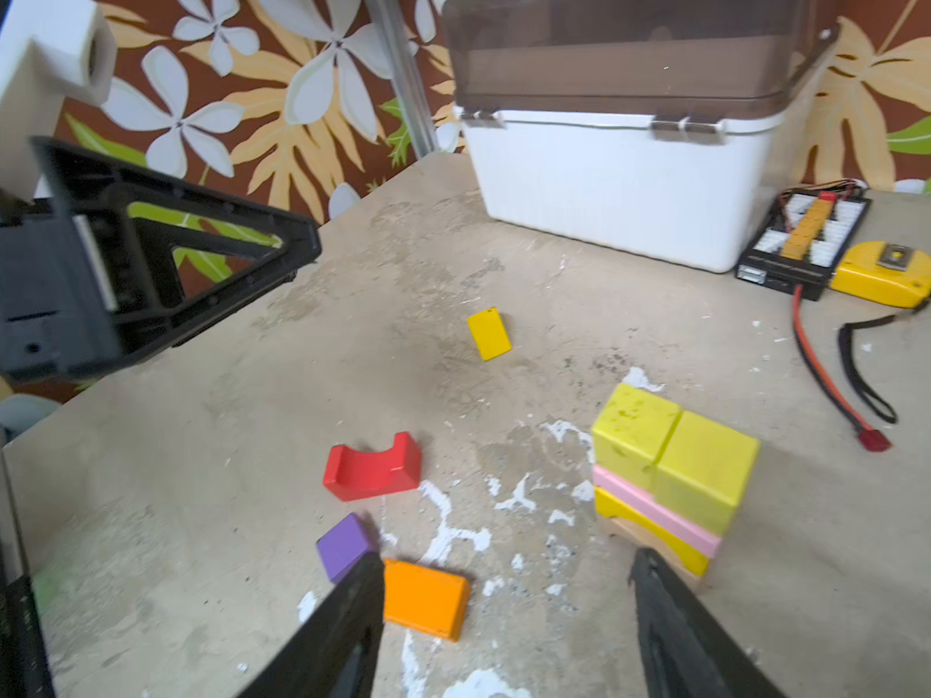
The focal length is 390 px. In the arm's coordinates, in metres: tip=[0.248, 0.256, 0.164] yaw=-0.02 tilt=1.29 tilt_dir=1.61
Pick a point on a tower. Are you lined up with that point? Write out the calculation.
Tower: pixel (669, 479)
Spot straight below the gripper: (567, 687)
Error right in the picture ≈ 0.056 m
Error up in the picture ≈ 0.045 m
Picture right, in the arm's axes = (cos(yaw), sin(yaw)) = (cos(-0.02), sin(-0.02)) = (1.000, -0.020)
Picture up, in the arm's axes = (-sin(yaw), cos(yaw)) = (0.020, 1.000)
Move = error right × picture right + error up × picture up = 0.056 × (1.000, -0.020) + 0.045 × (0.020, 1.000) = (0.057, 0.044) m
Goal = tip + move = (0.248, 0.256) + (0.057, 0.044) = (0.305, 0.300) m
Length of the move = √(0.057² + 0.044²) = 0.072 m
Lined up (within 0.02 m)? 0.072 ≥ 0.02, so no
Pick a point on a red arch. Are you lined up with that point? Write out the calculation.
Red arch: pixel (373, 467)
Spot straight below the gripper: (567, 687)
Error right in the picture ≈ -0.131 m
Error up in the picture ≈ 0.125 m
Picture right, in the arm's axes = (cos(yaw), sin(yaw)) = (cos(-0.02), sin(-0.02)) = (1.000, -0.020)
Picture up, in the arm's axes = (-sin(yaw), cos(yaw)) = (0.020, 1.000)
Move = error right × picture right + error up × picture up = -0.131 × (1.000, -0.020) + 0.125 × (0.020, 1.000) = (-0.129, 0.128) m
Goal = tip + move = (0.248, 0.256) + (-0.129, 0.128) = (0.119, 0.384) m
Length of the move = √((-0.129)² + 0.128²) = 0.182 m
Lined up (within 0.02 m)? 0.182 ≥ 0.02, so no
